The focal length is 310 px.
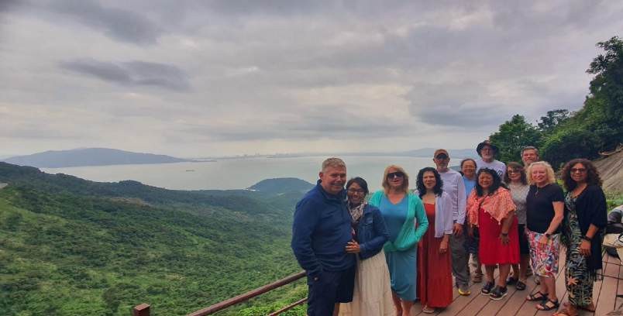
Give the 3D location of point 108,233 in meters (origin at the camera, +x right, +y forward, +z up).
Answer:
(-32.76, 50.06, -12.17)

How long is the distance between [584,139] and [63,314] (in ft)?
143

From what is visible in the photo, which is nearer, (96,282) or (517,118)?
(517,118)

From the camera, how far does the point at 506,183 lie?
3416 millimetres

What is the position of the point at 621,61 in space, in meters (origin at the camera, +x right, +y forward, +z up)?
(17.34, 17.38, 5.39)

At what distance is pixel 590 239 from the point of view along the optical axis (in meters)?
2.52

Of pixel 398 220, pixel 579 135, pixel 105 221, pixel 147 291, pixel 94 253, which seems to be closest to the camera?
pixel 398 220

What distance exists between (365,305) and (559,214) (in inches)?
73.3

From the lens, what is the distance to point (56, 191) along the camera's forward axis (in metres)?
64.6

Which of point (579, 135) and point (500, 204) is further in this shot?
point (579, 135)

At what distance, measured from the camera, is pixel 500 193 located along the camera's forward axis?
3.05 meters

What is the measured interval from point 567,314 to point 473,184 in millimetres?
1395

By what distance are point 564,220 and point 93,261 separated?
50589 millimetres

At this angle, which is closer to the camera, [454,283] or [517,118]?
[454,283]

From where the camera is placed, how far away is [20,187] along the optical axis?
51.8 meters

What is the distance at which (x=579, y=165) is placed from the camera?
2.59m

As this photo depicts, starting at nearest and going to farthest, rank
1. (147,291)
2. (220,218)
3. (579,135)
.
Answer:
(579,135), (147,291), (220,218)

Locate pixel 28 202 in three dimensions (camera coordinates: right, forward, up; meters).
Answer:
(-45.07, 49.47, -7.09)

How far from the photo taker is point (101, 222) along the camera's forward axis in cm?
5197

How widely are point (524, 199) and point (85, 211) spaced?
65512 millimetres

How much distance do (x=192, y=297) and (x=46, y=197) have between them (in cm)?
3848

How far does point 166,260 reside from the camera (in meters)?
44.3

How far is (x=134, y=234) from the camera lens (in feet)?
168
